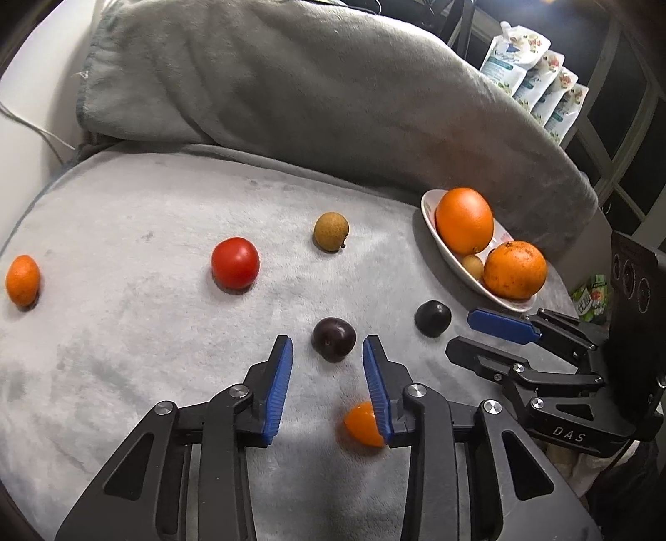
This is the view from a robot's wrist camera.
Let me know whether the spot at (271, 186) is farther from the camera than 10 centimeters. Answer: yes
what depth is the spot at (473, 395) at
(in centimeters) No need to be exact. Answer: 16 centimeters
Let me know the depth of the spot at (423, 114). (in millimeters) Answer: 208 millimeters
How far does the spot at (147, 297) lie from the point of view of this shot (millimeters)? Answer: 131 millimeters
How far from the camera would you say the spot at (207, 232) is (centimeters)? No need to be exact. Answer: 18 centimeters
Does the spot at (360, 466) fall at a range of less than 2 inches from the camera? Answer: no
